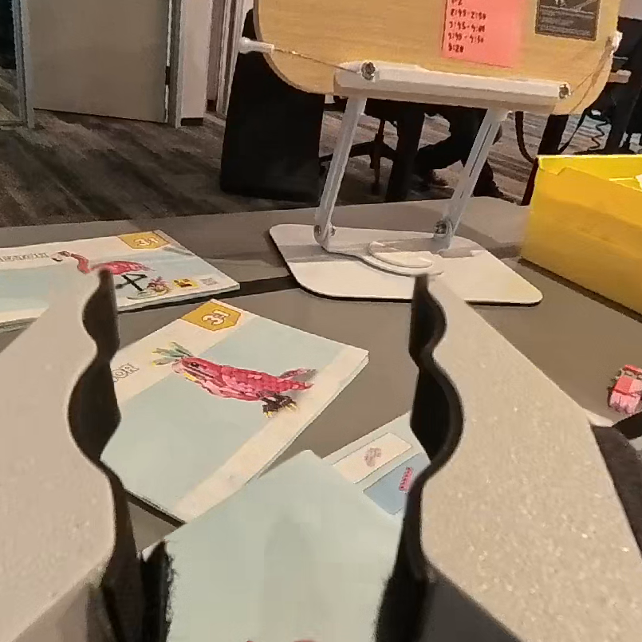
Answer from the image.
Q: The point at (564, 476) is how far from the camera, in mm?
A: 85 millimeters
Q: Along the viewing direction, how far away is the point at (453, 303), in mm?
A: 124 millimeters
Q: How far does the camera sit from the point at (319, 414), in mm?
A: 366 millimeters
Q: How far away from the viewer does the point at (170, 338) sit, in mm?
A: 413 millimeters
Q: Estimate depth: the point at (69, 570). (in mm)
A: 67 millimeters
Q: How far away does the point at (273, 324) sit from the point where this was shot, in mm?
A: 454 millimeters
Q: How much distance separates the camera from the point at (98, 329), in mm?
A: 114 millimeters
